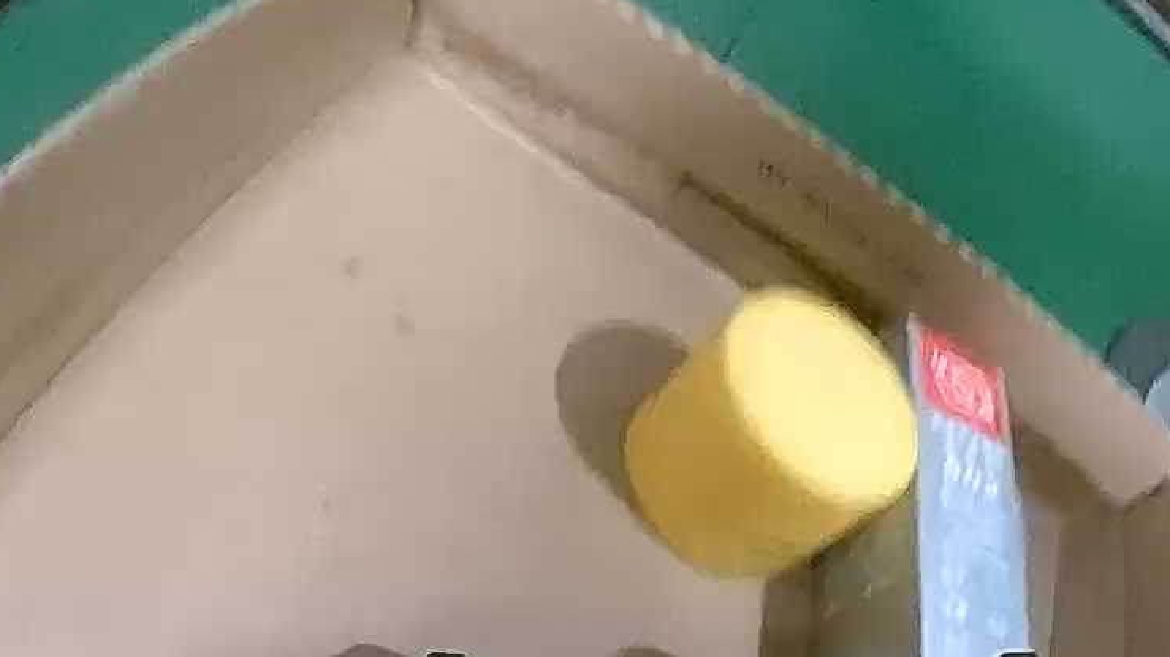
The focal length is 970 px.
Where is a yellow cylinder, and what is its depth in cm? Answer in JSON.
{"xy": [771, 451], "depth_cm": 13.8}
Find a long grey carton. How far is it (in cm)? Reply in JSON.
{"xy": [958, 575], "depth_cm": 15.2}
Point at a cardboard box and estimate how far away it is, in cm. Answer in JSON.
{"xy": [87, 369], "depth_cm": 11.7}
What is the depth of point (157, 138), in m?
0.113
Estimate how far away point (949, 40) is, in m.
0.335
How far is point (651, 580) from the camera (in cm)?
15.3
